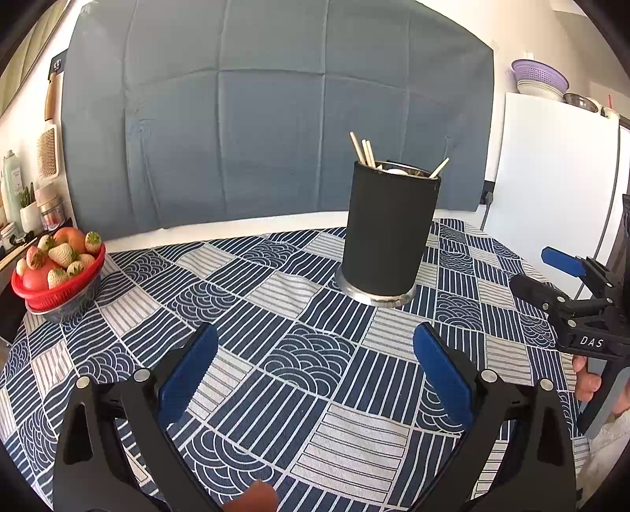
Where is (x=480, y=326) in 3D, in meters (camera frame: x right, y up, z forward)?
(0.218, -0.092, 0.254)

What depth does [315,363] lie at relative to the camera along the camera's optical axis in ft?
0.699

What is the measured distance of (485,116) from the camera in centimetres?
52.9

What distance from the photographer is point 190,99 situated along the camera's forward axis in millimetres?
332

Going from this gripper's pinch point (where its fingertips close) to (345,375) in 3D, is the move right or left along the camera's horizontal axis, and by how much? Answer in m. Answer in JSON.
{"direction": "right", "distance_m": 0.030}

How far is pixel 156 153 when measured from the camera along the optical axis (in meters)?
0.360

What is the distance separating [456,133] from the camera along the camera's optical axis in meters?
0.530

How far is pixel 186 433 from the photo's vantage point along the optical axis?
0.134m

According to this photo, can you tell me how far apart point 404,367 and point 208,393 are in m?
0.185

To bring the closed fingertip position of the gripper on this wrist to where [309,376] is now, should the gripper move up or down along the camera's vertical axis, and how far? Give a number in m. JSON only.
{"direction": "down", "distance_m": 0.074}

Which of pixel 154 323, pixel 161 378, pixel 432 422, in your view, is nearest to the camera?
pixel 161 378

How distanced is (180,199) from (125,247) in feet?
0.527

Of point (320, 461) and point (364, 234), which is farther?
point (364, 234)

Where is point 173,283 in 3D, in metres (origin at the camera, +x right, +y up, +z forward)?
(-0.198, -0.038, 0.300)

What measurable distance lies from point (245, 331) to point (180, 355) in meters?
0.173

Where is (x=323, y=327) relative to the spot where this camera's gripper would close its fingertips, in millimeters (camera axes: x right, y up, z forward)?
(10, -42, 122)

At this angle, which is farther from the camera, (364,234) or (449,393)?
(364,234)

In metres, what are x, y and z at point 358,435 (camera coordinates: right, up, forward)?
(0.035, -0.140, 0.150)

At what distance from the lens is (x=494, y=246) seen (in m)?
0.472

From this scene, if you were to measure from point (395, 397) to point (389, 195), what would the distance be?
195 millimetres

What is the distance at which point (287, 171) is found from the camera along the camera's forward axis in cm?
46.6

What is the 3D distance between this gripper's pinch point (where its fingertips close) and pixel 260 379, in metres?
0.109

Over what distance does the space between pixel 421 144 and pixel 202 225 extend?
0.550 meters

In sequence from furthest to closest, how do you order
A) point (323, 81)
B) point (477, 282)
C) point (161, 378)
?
point (323, 81) → point (477, 282) → point (161, 378)

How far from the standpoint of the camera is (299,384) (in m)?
0.192

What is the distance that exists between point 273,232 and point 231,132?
0.211 metres
